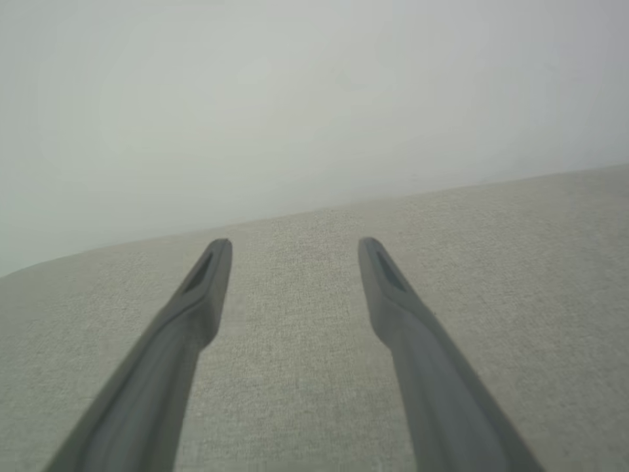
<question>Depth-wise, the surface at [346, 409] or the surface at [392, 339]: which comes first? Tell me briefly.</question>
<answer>Going with the surface at [392, 339].</answer>
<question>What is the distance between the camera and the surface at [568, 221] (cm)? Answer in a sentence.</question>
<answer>I'd estimate 28.1 cm.</answer>
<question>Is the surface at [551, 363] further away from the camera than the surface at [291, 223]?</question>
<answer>Nope</answer>
